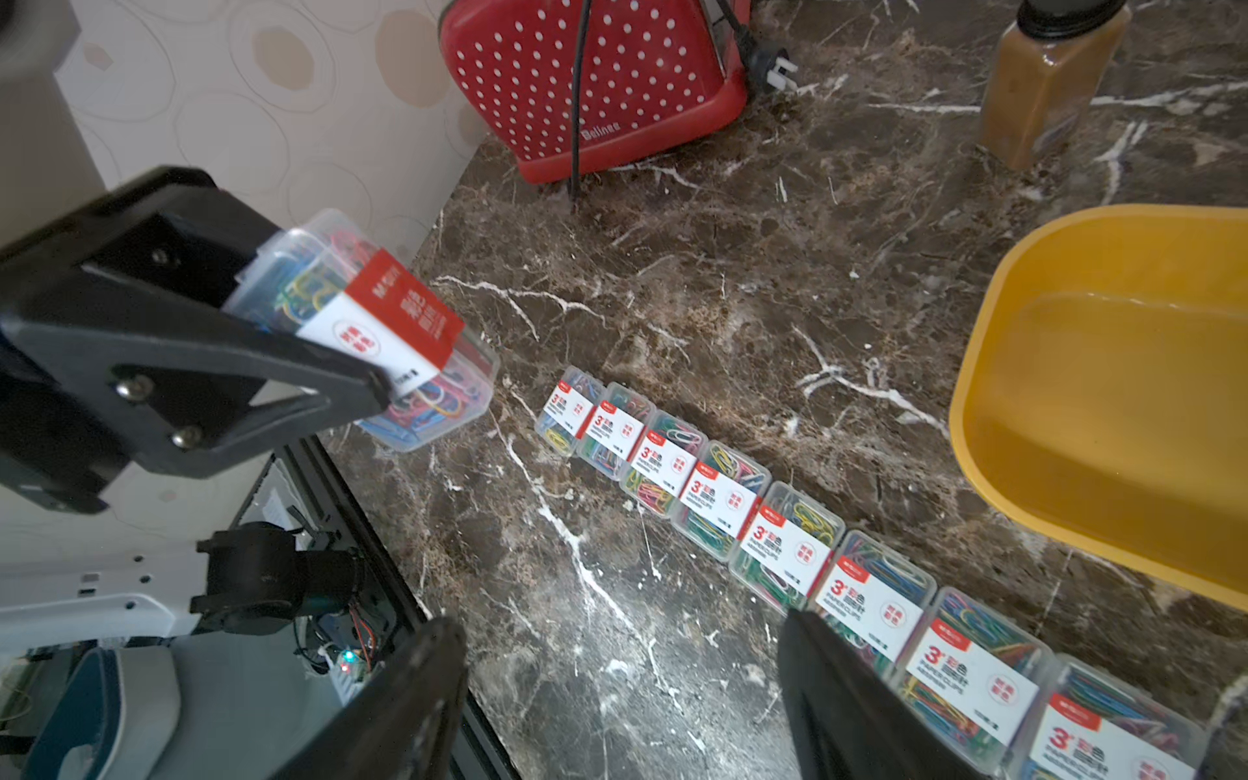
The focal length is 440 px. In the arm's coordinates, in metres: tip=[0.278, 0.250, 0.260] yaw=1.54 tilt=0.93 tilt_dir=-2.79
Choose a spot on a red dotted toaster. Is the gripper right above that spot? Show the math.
Red dotted toaster: pixel (660, 93)
Going straight down, the gripper lands at: (781, 592)
Offset right in the picture ≈ -0.051 m
Offset up in the picture ≈ 0.396 m
Picture right, in the arm's axes = (cos(yaw), sin(yaw)) = (cos(1.54), sin(1.54)) = (0.031, 1.000)
Picture up, in the arm's axes = (-sin(yaw), cos(yaw)) = (-1.000, 0.031)
Move = offset right * picture right + offset up * picture up = -0.051 * (0.031, 1.000) + 0.396 * (-1.000, 0.031) = (-0.398, -0.039) m
Target = tip + move = (0.278, 0.250) + (-0.398, -0.039) = (-0.120, 0.211) m
Length of the move = sqrt((-0.398)^2 + (-0.039)^2) = 0.400 m
Lined up (within 0.02 m)? 0.400 >= 0.02, so no
